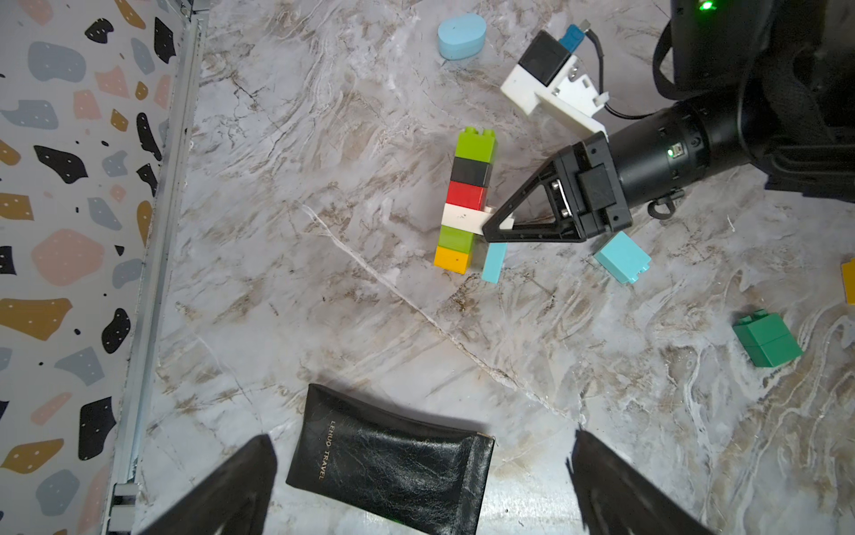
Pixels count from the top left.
Treating the image as a 2D array with row 0 at the bottom, is the pouch in a higher-numbered row than the light blue brick at [621, 257]?
A: no B: yes
A

If the lime brick at [476, 146] and the light blue brick at [621, 257] traded places, would the lime brick at [476, 146] end up to the right or left of the light blue brick at [621, 257]?
A: right B: left
A

To push the light blue brick at [621, 257] toward the yellow brick at [452, 261], should I put my hand on the right or left side of the light blue brick at [621, 257], as seen from the camera?
A: left B: right
B

Using top-left origin pixel coordinates, which of the yellow brick at [452, 261] or the pouch has the minimum vertical coordinate?
A: the pouch B: the yellow brick
B

To approach the lime brick at [476, 146] from its side facing away from the gripper, should you come in from the left or right, in the camera's view?
A: left B: right
B

